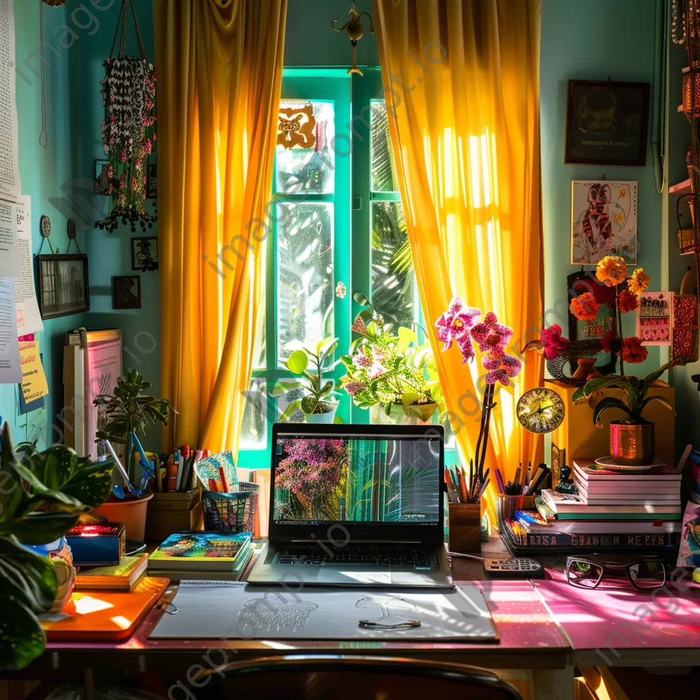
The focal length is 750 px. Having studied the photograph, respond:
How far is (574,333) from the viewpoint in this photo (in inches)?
90.4

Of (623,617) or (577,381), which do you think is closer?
(623,617)

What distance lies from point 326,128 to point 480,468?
1151mm

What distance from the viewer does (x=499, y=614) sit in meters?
1.53

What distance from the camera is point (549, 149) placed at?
227cm

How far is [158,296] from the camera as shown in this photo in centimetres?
233

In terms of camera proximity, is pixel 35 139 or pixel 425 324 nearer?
pixel 35 139

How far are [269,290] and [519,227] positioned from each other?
790 mm

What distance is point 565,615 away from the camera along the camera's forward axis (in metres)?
1.53

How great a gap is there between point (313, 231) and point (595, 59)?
990 mm

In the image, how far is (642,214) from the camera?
89.4 inches

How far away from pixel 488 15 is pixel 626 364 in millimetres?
1101

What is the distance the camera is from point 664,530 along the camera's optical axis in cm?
183

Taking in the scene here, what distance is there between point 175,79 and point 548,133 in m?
1.12

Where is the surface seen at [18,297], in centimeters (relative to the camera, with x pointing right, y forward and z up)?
(-77, 176, 12)

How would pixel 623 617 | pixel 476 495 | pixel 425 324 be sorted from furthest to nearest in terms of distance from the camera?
pixel 425 324
pixel 476 495
pixel 623 617

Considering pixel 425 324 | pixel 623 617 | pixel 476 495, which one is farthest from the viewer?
pixel 425 324

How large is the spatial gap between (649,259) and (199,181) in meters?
1.37

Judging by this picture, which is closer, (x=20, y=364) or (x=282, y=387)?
(x=20, y=364)

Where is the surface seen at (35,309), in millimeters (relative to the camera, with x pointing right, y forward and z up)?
(-767, 1842, 99)

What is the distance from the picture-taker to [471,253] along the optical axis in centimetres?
220

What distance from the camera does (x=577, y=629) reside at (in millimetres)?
1472

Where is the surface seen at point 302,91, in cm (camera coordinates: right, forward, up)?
(-15, 233, 80)
